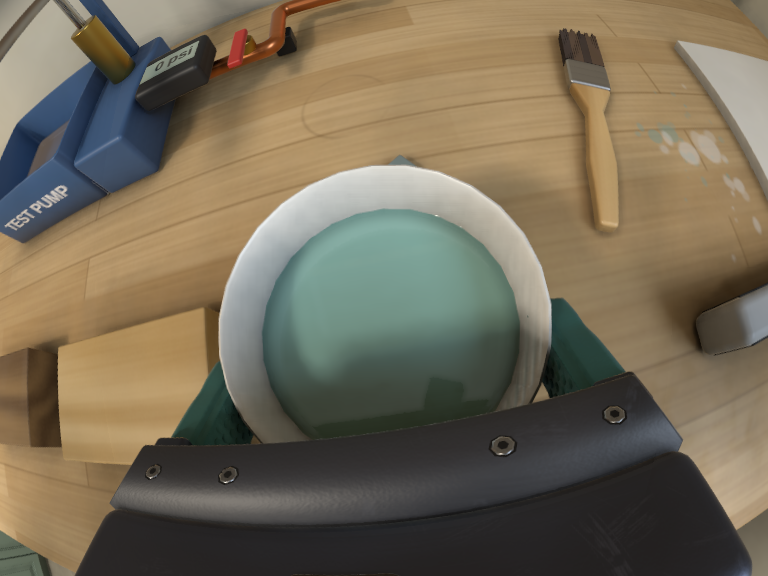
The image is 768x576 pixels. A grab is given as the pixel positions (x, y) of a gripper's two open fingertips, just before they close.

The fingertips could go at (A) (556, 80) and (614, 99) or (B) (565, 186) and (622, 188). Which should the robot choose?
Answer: A

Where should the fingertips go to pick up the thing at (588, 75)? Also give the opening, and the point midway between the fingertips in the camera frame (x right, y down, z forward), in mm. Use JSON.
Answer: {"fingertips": [[562, 106], [617, 118]], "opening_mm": 47, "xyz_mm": [159, -135, 230]}

